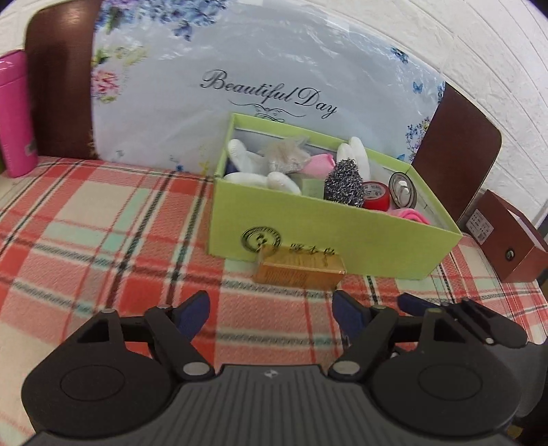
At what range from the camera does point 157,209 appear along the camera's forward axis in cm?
26.2

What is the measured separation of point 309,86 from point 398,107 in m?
0.131

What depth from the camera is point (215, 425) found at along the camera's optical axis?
40 mm

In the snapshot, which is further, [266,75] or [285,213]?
[266,75]

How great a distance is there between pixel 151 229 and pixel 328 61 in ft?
0.916

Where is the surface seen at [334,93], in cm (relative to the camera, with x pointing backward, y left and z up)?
(-28.0, -8.1, 17.4)

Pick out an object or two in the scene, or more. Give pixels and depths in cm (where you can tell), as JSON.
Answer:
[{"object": "small golden box", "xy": [300, 271], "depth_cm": 21.9}, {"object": "red tape roll", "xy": [375, 196], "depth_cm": 26.7}, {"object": "brown carton", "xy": [507, 240]}, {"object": "pink cloth", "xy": [413, 214], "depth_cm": 22.9}, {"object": "green box", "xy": [329, 237], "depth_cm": 22.3}, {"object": "steel scourer", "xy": [344, 184], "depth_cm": 24.1}]

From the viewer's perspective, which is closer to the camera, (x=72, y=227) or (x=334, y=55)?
(x=72, y=227)

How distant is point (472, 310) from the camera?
0.164m

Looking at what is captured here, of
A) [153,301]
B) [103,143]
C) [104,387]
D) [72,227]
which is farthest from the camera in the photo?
[103,143]

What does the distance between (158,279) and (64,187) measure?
199 millimetres

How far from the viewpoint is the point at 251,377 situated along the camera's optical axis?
5.7 centimetres

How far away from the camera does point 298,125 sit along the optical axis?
0.309 m

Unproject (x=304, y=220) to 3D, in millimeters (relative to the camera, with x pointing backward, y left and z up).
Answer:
(-208, -28, 10)

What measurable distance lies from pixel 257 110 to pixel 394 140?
20.2 centimetres

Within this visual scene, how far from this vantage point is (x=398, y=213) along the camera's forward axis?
0.228 meters

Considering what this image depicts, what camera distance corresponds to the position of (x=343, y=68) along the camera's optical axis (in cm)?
25.7

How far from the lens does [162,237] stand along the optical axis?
9.31 inches
